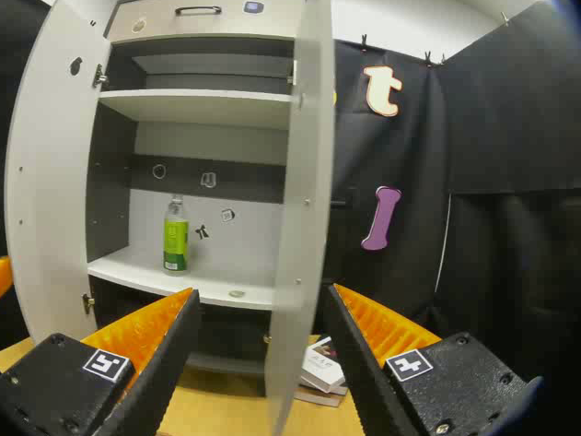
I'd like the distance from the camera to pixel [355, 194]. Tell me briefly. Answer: From the lens, pixel [355, 194] is about 101.3 centimeters away.
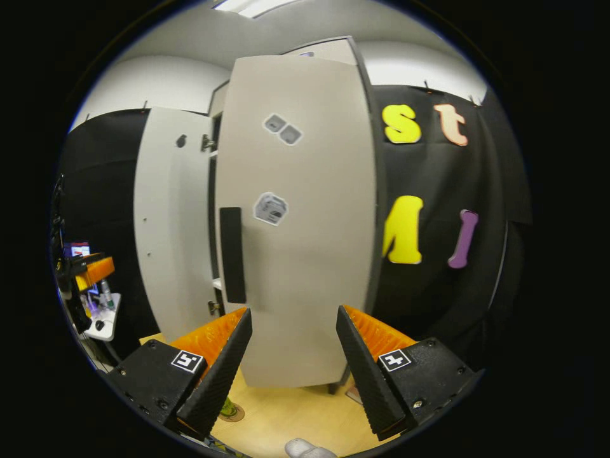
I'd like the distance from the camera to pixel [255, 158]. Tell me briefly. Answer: From the lens, pixel [255, 158] is about 28.1 centimeters away.
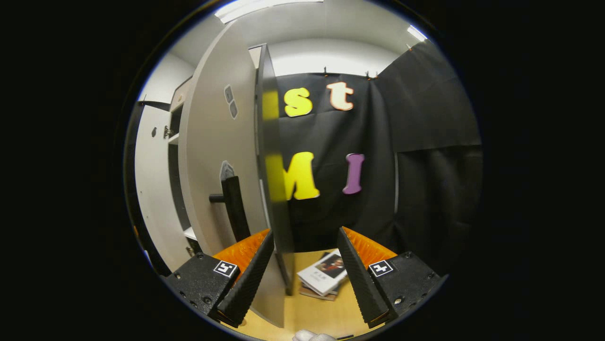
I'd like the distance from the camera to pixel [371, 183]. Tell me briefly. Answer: From the lens, pixel [371, 183] is about 82.1 centimeters away.
